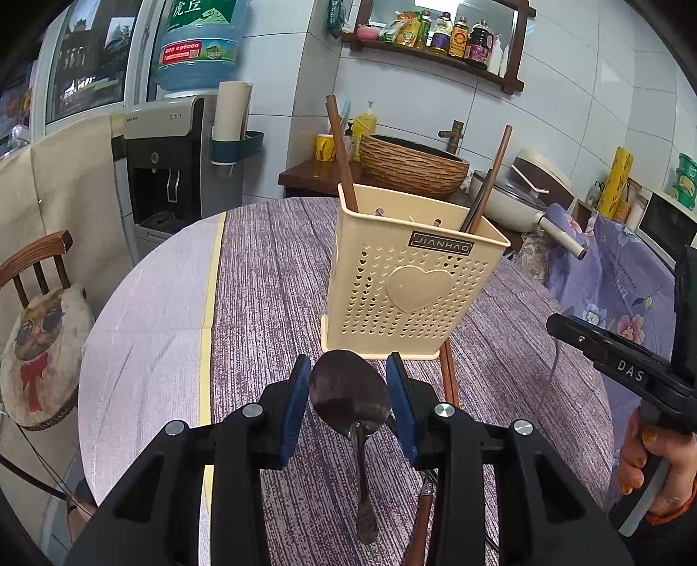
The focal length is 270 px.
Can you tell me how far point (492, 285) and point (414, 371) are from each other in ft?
0.907

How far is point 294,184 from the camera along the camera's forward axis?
2.494 ft

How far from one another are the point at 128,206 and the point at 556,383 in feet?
3.876

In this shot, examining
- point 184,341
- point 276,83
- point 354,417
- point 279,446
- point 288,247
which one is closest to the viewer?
point 279,446

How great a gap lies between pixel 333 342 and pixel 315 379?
0.481ft

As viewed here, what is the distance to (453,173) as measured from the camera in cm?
71.1

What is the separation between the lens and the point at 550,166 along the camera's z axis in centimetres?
74.0

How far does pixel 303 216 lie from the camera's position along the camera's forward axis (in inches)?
19.99

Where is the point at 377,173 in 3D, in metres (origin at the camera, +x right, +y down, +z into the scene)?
(0.089, -0.368, 0.767)

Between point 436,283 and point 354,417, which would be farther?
point 436,283

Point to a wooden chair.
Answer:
(39,330)

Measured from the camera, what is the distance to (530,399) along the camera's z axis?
252mm

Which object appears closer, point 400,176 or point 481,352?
point 481,352

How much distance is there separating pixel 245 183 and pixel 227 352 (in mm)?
797

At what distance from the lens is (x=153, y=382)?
19.1 centimetres

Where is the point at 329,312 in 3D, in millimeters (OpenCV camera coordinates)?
(-18, 19, 243)

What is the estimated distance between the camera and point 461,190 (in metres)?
0.968

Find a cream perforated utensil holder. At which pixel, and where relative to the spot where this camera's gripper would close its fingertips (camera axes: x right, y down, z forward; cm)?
(409,278), offset (4.7, -4.5, 7.4)

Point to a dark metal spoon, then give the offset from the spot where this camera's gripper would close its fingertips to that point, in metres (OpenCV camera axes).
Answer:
[348,396], offset (0.000, 0.007, -0.030)

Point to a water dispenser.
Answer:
(174, 165)

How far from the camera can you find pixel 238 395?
0.209m
